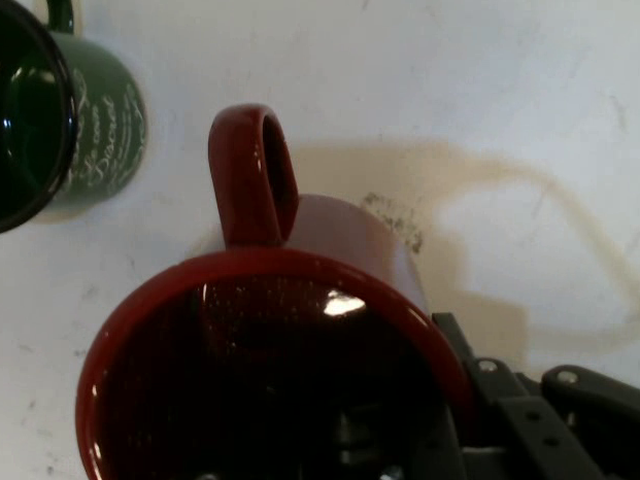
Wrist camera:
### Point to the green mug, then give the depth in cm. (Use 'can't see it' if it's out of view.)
(x=86, y=137), 24.0 centimetres

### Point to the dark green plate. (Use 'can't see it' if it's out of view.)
can't see it

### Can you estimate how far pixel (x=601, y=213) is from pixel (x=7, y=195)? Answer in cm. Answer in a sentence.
Between pixel (x=7, y=195) and pixel (x=601, y=213), the distance is 26.6 centimetres.

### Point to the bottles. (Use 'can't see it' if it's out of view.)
can't see it

